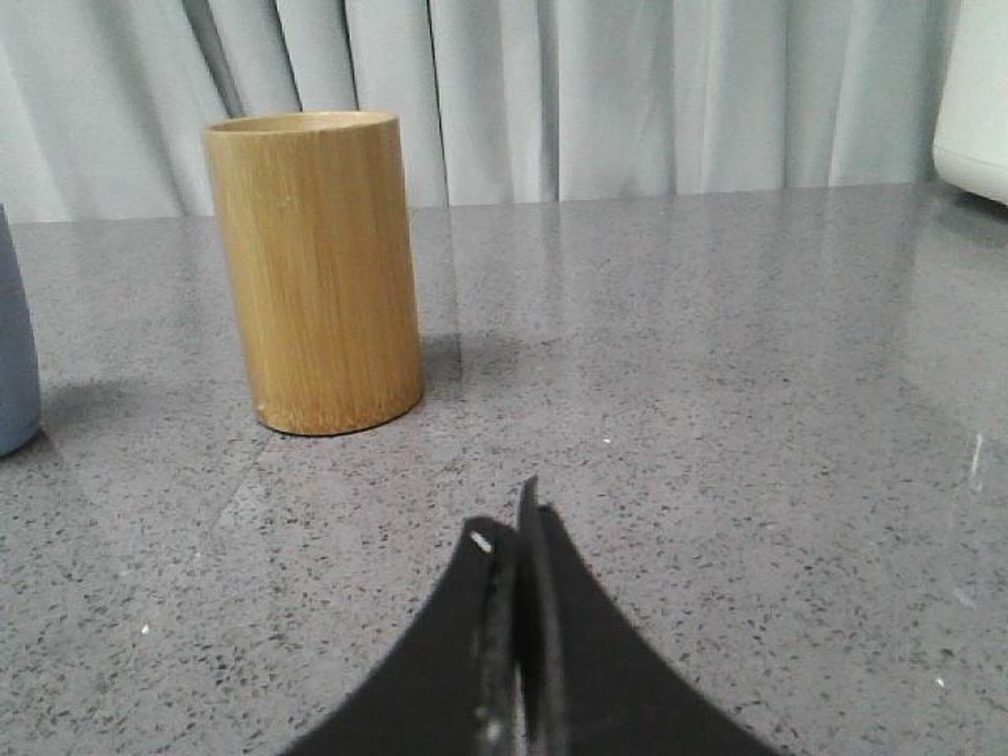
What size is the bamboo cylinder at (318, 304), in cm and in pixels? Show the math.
Physical size ~ 15.0 cm
Opposite edges: (299, 114), (332, 433)
Size in pixels = sqrt((332 - 299)**2 + (433 - 114)**2) = 321 px
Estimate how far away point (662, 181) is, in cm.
74.9
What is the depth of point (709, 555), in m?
0.254
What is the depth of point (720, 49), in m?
0.686
